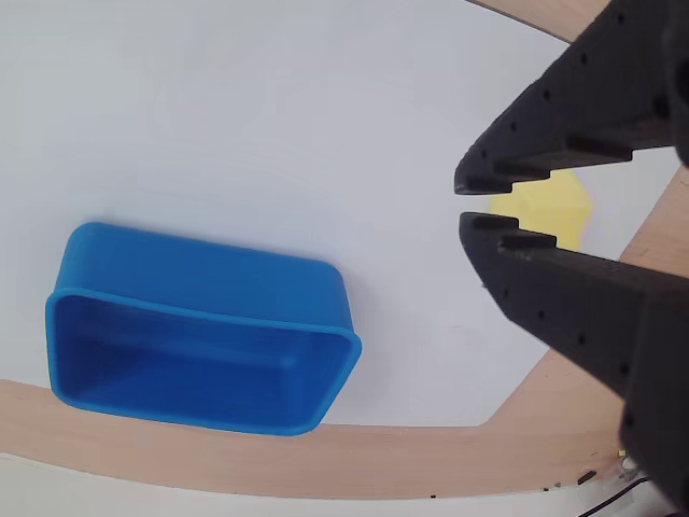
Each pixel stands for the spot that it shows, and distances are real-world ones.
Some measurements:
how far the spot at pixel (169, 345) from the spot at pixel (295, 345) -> 13.0 centimeters
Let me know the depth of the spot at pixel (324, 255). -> 33.2 centimeters
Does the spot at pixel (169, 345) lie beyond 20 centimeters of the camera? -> yes
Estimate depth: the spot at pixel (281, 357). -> 40.7 centimeters
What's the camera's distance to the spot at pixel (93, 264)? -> 26.0 centimeters
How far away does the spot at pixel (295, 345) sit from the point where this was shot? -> 39.8 centimeters
